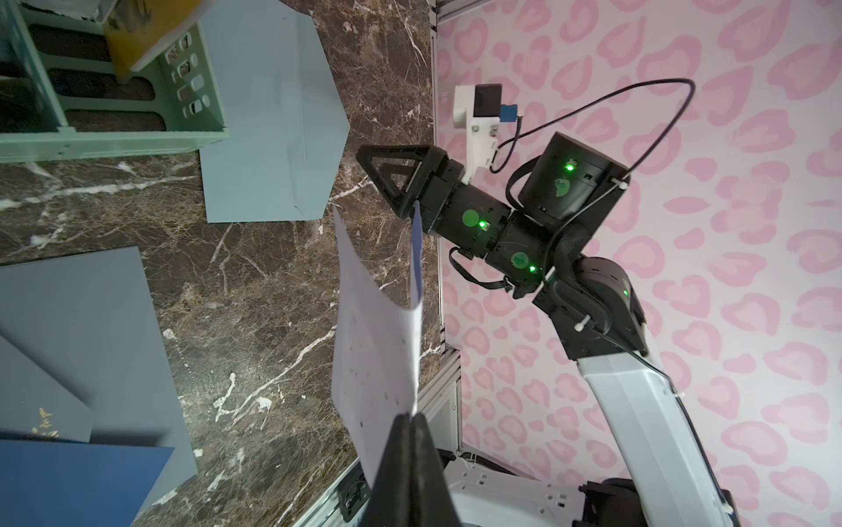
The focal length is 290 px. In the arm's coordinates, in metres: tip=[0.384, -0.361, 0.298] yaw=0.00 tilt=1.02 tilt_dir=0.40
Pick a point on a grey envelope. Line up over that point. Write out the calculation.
Grey envelope: pixel (77, 312)
Where the gripper would land: (139, 301)
Error right in the image ~ -0.035 m
Error up in the image ~ -0.001 m
Image right, in the arm's axes = (cos(yaw), sin(yaw)) = (cos(0.00), sin(0.00)) = (1.000, 0.000)
Image up, in the arm's axes = (-sin(yaw), cos(yaw)) = (0.000, 1.000)
Move = error right * image right + error up * image up = -0.035 * (1.000, 0.000) + (-0.001) * (0.000, 1.000) = (-0.035, -0.001) m
Target = tip + move = (0.384, -0.361) + (-0.035, -0.001) = (0.349, -0.362) m
Distance to move = sqrt((-0.035)**2 + (-0.001)**2) = 0.035 m
Lined up to begin with (within 0.02 m)? 0.035 >= 0.02, so no
